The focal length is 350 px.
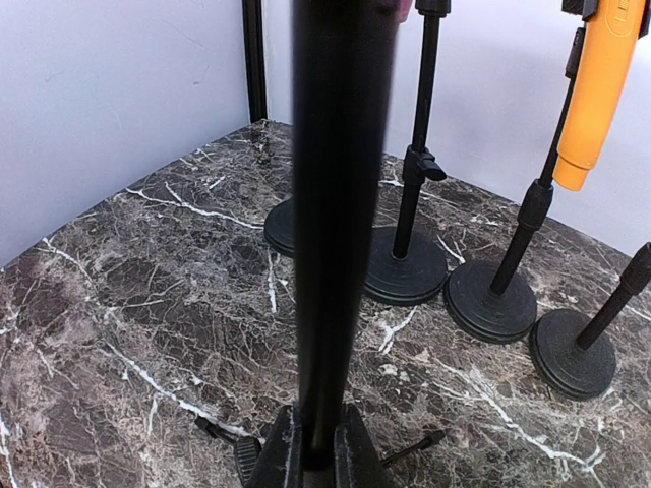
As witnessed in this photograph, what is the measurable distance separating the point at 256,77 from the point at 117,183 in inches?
14.62

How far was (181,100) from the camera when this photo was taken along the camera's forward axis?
59.0 centimetres

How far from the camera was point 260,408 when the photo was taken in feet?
0.855

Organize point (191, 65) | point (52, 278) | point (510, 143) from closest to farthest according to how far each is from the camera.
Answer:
point (52, 278) → point (510, 143) → point (191, 65)

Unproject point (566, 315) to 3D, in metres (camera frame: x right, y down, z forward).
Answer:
(0.268, 0.076, 0.303)

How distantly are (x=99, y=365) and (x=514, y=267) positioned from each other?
409 mm

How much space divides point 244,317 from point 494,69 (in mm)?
485

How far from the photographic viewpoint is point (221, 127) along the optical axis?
0.701 m

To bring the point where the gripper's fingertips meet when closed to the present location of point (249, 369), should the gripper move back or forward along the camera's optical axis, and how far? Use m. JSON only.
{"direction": "forward", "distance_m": 0.195}

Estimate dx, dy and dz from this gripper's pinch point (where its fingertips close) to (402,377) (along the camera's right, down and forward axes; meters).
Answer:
(0.075, 0.063, 0.188)

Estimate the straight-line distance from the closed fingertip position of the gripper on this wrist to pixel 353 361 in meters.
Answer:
0.211

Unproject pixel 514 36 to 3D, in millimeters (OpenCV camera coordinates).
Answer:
(286, -301, 384)

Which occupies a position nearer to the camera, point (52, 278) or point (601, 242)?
point (52, 278)

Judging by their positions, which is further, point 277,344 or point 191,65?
point 191,65

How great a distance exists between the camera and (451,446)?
9.08 inches

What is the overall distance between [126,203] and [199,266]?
8.17 inches

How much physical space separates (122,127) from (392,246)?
48.1 cm

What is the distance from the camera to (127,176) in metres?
0.560

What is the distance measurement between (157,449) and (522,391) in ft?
1.043

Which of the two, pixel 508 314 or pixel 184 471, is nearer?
pixel 184 471

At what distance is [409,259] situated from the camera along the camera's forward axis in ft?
1.209

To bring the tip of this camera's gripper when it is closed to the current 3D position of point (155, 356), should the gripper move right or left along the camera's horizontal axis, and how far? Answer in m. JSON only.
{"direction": "left", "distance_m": 0.150}

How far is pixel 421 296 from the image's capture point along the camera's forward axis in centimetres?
33.7

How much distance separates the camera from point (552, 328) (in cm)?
29.1

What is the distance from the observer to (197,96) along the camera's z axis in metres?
0.616

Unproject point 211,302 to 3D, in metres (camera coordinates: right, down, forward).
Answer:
(-0.107, 0.059, 0.344)

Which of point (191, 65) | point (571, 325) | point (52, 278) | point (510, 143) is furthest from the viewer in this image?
point (191, 65)
